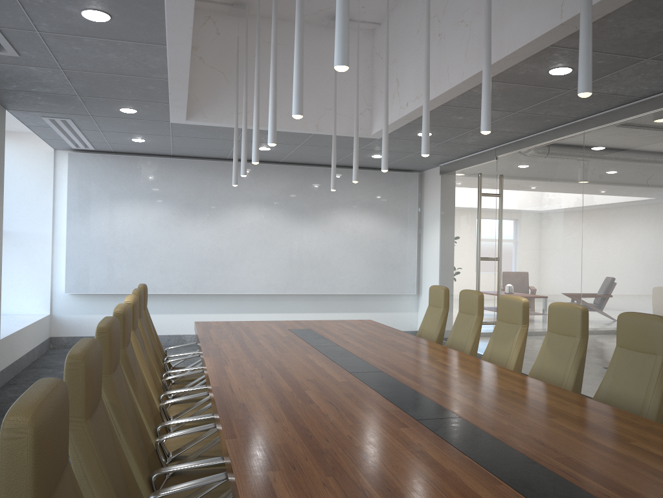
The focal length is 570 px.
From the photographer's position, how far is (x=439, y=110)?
686 cm

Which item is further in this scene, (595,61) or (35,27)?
(595,61)

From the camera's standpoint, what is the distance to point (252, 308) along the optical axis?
11.0 meters

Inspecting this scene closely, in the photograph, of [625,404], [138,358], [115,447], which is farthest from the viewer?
[138,358]

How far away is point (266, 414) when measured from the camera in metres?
3.11

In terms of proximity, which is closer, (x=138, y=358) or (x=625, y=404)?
(x=625, y=404)

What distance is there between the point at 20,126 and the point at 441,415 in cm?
901

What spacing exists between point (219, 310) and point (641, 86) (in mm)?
7838

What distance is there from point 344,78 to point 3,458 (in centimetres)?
754

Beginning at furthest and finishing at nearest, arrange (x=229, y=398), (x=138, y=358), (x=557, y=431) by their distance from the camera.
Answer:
1. (x=138, y=358)
2. (x=229, y=398)
3. (x=557, y=431)

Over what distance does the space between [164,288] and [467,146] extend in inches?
230

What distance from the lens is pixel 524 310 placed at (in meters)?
5.30

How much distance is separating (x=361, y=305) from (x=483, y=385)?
25.3ft

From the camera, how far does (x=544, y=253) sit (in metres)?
7.84

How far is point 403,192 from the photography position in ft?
38.2

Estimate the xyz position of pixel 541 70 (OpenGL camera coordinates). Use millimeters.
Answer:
(1942, 1649, -5307)

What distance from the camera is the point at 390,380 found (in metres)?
4.02

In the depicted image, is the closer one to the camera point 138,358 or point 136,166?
point 138,358

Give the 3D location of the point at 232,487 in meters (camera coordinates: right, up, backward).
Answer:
(-0.40, -0.96, -2.32)

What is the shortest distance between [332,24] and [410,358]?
16.4ft

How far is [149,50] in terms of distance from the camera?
4.99 m

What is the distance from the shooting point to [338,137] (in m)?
8.55

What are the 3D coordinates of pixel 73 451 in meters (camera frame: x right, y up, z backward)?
(-0.92, -0.72, -2.05)
